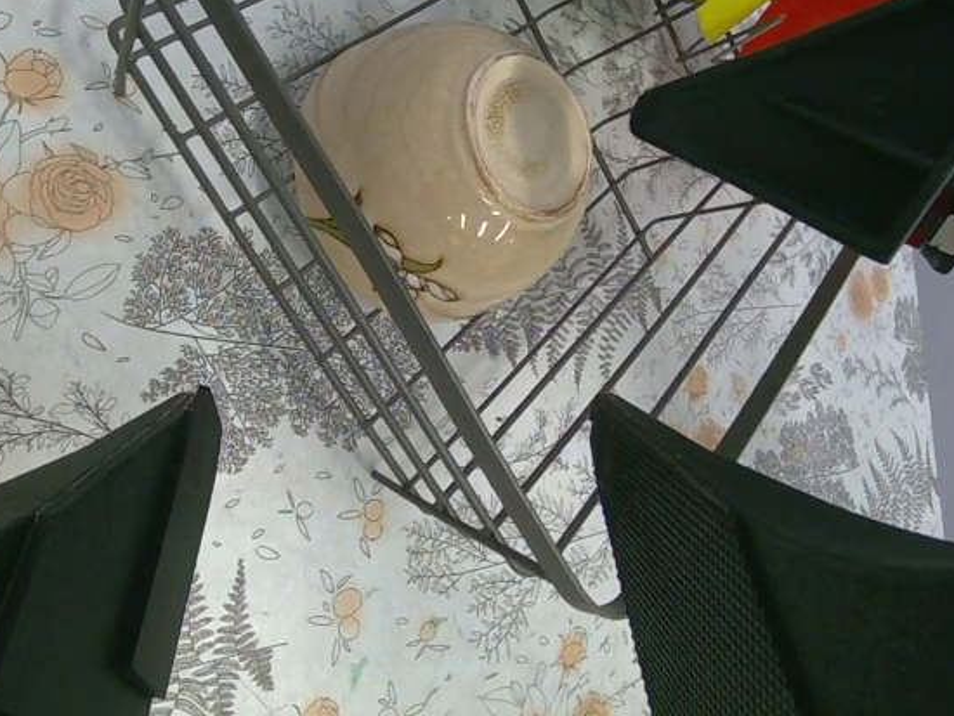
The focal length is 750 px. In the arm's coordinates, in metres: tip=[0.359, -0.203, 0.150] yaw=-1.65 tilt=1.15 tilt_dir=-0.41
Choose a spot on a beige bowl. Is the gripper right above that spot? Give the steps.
Beige bowl: pixel (444, 117)
Going straight down, the gripper lands at: (167, 415)
Error right in the picture: about 0.057 m
Error up in the picture: about 0.095 m
Picture right, in the arm's axes = (cos(yaw), sin(yaw)) = (cos(-1.65), sin(-1.65)) = (-0.079, -0.997)
Picture up, in the arm's axes = (-sin(yaw), cos(yaw)) = (0.997, -0.079)
Move = error right * picture right + error up * picture up = 0.057 * (-0.079, -0.997) + 0.095 * (0.997, -0.079) = (0.090, -0.064) m
New position = tip + move = (0.359, -0.203) + (0.090, -0.064) = (0.449, -0.267) m
Length of the move = sqrt(0.090^2 + (-0.064)^2) = 0.110 m
Lined up (within 0.02 m)? 0.110 >= 0.02, so no
